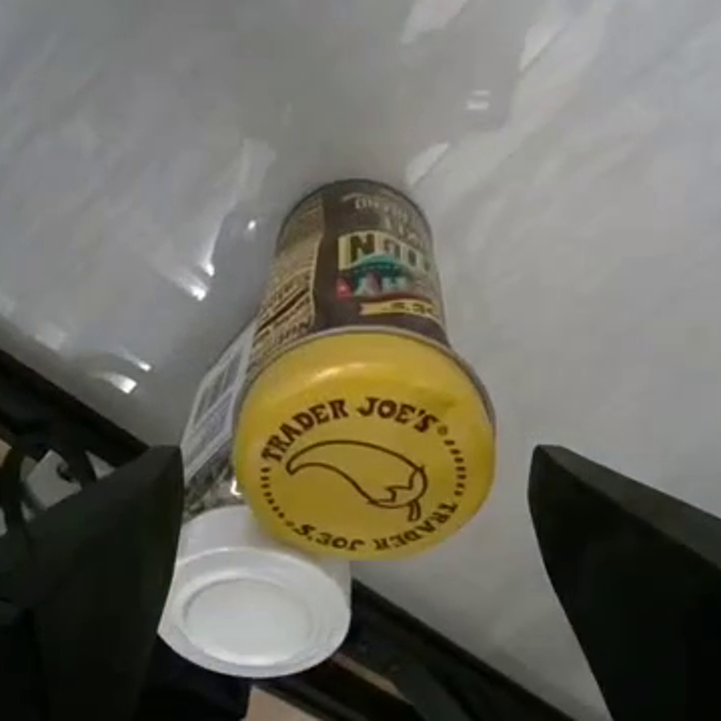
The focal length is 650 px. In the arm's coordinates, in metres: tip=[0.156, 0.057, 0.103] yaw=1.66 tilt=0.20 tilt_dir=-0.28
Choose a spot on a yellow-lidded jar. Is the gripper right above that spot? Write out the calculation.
Yellow-lidded jar: pixel (359, 457)
Going straight down, the gripper lands at: (364, 440)
Offset right in the picture ≈ -0.001 m
Offset up in the picture ≈ -0.004 m
Picture right, in the arm's axes = (cos(yaw), sin(yaw)) = (cos(1.66), sin(1.66)) = (-0.089, 0.996)
Picture up, in the arm's axes = (-sin(yaw), cos(yaw)) = (-0.996, -0.089)
Move = offset right × picture right + offset up × picture up = -0.001 × (-0.089, 0.996) + (-0.004) × (-0.996, -0.089) = (0.004, -0.001) m
Goal = tip + move = (0.156, 0.057) + (0.004, -0.001) = (0.160, 0.056) m
Length of the move = √(0.004² + (-0.001)²) = 0.004 m
Lined up (within 0.02 m)? 0.004 < 0.02, so yes
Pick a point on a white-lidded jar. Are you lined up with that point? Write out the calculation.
White-lidded jar: pixel (255, 613)
Going straight down, the gripper lands at: (364, 440)
Offset right in the picture ≈ -0.023 m
Offset up in the picture ≈ -0.050 m
Picture right, in the arm's axes = (cos(yaw), sin(yaw)) = (cos(1.66), sin(1.66)) = (-0.089, 0.996)
Picture up, in the arm's axes = (-sin(yaw), cos(yaw)) = (-0.996, -0.089)
Move = offset right × picture right + offset up × picture up = -0.023 × (-0.089, 0.996) + (-0.050) × (-0.996, -0.089) = (0.052, -0.018) m
Goal = tip + move = (0.156, 0.057) + (0.052, -0.018) = (0.208, 0.039) m
Length of the move = √(0.052² + (-0.018)²) = 0.055 m
Lined up (within 0.02 m)? 0.055 ≥ 0.02, so no
